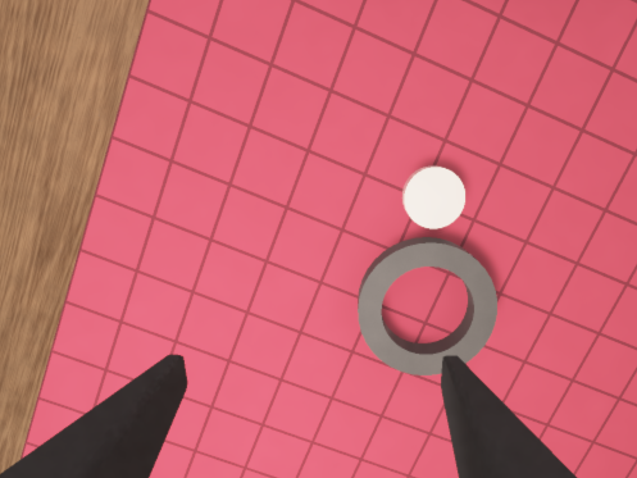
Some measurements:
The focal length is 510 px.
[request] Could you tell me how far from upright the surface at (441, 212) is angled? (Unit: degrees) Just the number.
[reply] 90
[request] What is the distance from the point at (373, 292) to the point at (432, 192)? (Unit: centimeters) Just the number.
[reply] 9.2
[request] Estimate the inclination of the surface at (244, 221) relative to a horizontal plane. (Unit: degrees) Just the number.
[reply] 0
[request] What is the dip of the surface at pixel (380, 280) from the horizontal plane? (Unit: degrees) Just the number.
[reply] 0
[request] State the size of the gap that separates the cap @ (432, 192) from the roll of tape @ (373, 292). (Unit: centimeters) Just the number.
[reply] 1.0
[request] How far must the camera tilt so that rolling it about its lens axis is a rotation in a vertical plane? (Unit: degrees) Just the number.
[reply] 78
